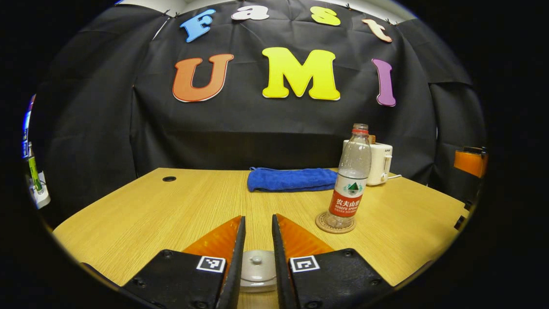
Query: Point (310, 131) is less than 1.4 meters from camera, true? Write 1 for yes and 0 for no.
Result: 1
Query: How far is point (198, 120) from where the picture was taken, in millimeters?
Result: ~581 millimeters.
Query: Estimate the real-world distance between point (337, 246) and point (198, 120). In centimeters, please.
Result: ~66.0 centimeters.
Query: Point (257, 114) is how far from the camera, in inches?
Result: ~23.6 inches.
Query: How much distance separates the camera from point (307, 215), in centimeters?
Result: ~31.8 centimeters.
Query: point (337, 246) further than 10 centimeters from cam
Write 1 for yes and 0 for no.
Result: 1
